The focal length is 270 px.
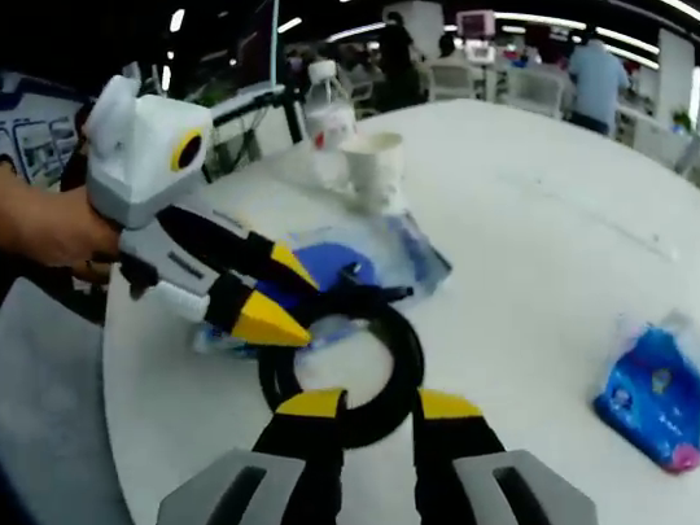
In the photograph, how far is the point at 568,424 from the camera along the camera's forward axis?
0.107m

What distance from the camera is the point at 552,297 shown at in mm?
179

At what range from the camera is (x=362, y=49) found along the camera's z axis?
350.6 cm

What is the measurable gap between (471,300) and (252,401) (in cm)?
18.0

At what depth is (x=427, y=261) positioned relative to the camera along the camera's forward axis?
0.685 feet

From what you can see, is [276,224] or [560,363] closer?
[560,363]

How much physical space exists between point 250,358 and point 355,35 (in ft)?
18.222

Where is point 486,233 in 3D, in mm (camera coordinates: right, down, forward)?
(137, -29, 251)

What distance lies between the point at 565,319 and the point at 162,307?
39.3cm

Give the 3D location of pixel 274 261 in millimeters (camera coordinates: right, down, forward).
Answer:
(-54, -1, 189)

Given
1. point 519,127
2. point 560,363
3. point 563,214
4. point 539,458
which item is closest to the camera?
point 539,458

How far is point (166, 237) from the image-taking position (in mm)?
136

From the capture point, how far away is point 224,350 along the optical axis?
0.663ft

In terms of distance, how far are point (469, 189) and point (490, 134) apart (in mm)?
289

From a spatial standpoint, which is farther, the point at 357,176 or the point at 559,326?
the point at 357,176

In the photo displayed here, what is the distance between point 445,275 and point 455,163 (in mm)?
268

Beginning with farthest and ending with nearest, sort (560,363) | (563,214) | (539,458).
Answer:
1. (563,214)
2. (560,363)
3. (539,458)

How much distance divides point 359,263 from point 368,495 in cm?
16.2

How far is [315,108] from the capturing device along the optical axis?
0.975ft

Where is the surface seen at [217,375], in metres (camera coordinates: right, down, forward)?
(-0.107, 0.087, 0.186)

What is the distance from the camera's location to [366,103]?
11.650 feet

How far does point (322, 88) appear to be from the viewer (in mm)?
285

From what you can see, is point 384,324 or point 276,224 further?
point 276,224
